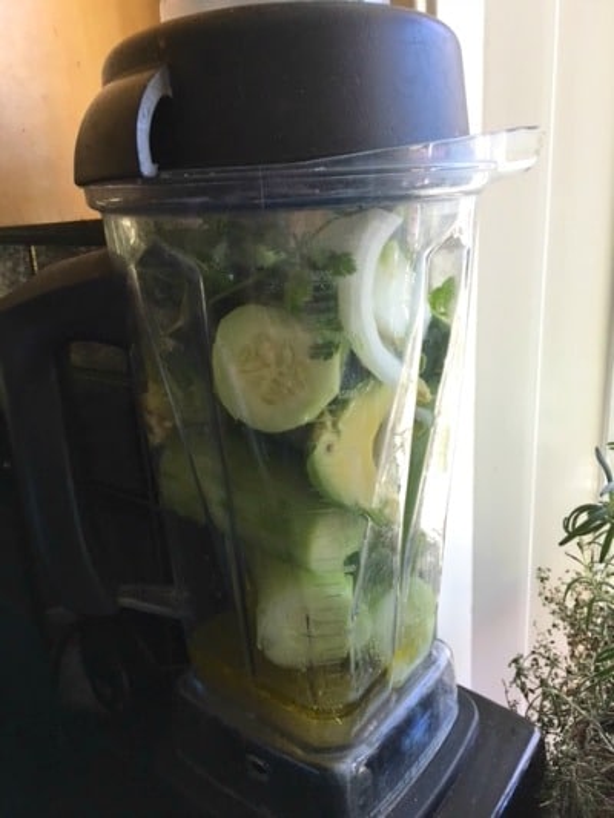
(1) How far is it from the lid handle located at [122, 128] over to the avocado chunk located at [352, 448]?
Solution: 0.156 meters
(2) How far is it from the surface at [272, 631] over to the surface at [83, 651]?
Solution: 0.161 meters
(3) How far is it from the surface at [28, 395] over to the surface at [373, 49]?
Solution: 0.204 meters
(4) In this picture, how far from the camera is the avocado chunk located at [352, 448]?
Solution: 0.467 meters
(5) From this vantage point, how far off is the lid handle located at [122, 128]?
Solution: 0.427 meters
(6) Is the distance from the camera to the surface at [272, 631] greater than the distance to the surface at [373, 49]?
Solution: yep
